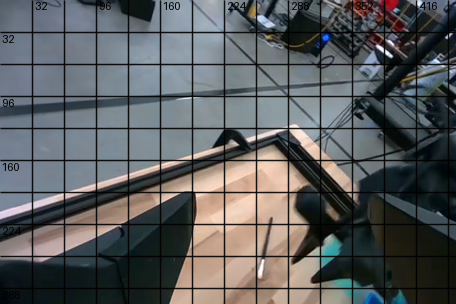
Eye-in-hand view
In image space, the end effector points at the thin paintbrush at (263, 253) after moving down.
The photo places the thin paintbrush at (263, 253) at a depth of 50.7 cm.
